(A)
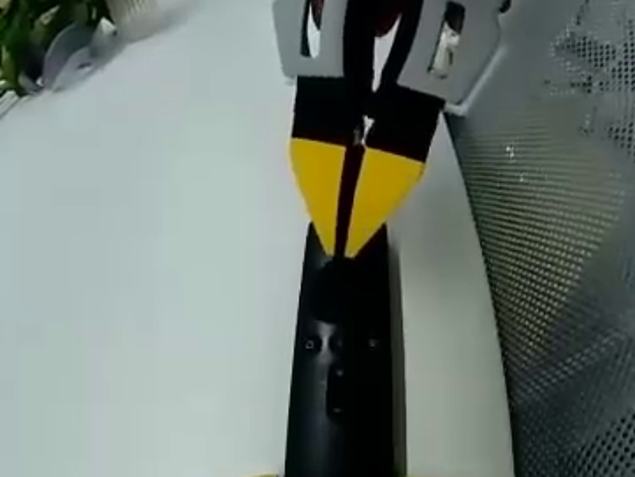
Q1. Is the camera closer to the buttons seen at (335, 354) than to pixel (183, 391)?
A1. yes

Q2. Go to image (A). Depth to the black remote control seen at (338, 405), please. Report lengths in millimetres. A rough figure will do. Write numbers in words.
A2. one hundred twenty millimetres

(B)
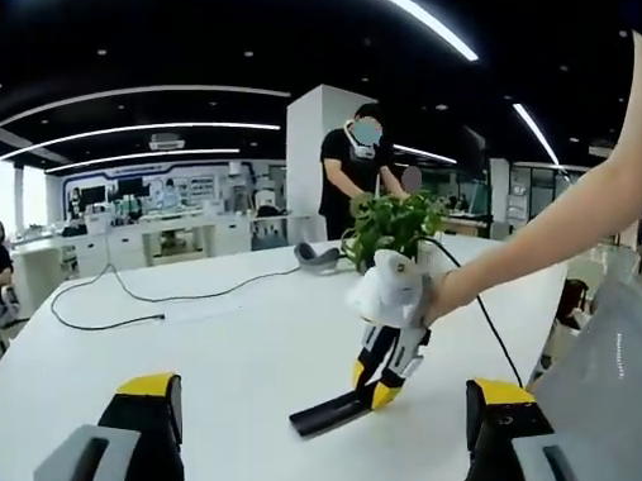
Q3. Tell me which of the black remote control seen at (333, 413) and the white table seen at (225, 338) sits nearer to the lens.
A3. the black remote control

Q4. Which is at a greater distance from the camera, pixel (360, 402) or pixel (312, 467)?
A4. pixel (360, 402)

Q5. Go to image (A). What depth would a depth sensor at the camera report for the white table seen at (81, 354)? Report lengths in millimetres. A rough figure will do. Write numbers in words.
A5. one hundred seventy-two millimetres

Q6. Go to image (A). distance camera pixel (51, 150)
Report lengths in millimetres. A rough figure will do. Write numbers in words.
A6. three hundred thirteen millimetres

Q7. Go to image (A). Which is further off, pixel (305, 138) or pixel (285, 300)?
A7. pixel (285, 300)

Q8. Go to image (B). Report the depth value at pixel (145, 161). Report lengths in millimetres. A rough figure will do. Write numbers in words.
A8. three thousand forty-nine millimetres

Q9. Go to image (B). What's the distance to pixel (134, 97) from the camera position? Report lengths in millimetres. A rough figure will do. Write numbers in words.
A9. one thousand nine hundred twenty-seven millimetres

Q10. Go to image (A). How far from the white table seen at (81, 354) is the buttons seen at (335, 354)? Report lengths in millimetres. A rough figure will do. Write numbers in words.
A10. one hundred forty-seven millimetres

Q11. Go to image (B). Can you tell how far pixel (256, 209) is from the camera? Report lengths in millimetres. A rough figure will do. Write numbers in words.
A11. two thousand four hundred sixty-three millimetres

